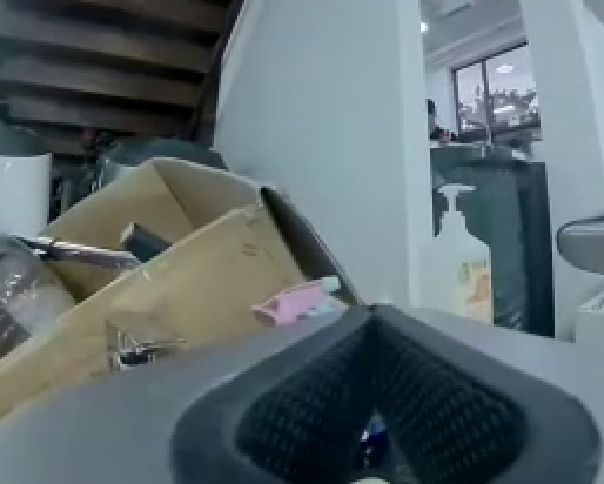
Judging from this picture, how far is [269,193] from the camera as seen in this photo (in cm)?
38.7

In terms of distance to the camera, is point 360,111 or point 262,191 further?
point 360,111

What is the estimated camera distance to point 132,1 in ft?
4.717

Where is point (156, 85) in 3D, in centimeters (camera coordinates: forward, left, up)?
(197.1, 91.7, 88.9)

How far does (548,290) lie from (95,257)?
153.8 centimetres

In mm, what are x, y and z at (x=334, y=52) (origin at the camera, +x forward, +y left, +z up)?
(1046, -96, 615)

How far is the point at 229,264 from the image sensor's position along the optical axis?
37.2cm

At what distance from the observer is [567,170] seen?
1.146 m

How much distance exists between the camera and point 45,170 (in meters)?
1.181

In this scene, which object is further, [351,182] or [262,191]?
[351,182]

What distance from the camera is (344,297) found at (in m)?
0.457

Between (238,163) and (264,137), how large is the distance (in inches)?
14.22

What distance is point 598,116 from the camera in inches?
39.71

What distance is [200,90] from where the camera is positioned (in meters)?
2.041

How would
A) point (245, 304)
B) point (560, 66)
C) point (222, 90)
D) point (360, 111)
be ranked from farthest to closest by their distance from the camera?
1. point (222, 90)
2. point (560, 66)
3. point (360, 111)
4. point (245, 304)

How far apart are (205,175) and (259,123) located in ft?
3.773

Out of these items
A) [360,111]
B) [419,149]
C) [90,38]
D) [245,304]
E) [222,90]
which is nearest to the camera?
[245,304]

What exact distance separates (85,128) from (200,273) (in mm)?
2167

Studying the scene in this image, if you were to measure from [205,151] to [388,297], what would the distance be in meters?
0.970

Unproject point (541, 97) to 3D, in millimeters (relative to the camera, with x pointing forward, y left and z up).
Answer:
(1178, -1001, 552)

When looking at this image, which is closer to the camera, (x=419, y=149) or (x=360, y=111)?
(x=419, y=149)

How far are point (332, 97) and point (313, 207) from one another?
37.5 centimetres

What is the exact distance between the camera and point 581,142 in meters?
1.075
